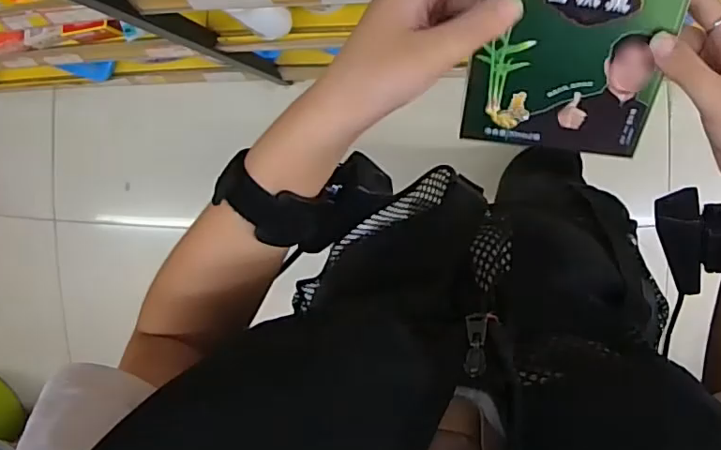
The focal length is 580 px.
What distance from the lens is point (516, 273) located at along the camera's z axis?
1.306 ft

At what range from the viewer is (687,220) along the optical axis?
0.30 metres

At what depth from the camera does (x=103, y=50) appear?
0.85 metres

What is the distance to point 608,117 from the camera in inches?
10.97

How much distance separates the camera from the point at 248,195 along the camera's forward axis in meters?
0.30

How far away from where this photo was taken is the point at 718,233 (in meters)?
0.29

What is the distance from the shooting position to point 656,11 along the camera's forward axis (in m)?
0.23

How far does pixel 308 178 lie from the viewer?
0.31m

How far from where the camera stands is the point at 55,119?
53.46 inches
